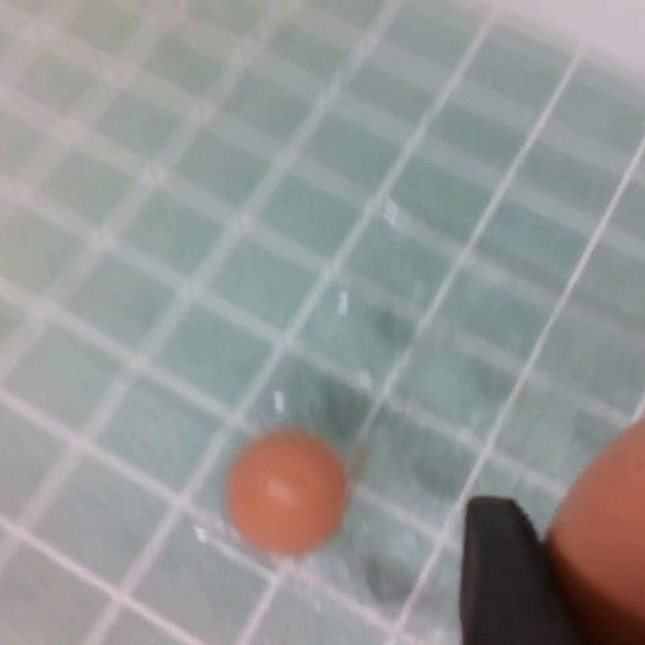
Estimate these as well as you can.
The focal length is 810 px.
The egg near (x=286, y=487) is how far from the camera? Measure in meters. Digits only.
0.275
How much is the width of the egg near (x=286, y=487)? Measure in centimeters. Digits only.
4.2
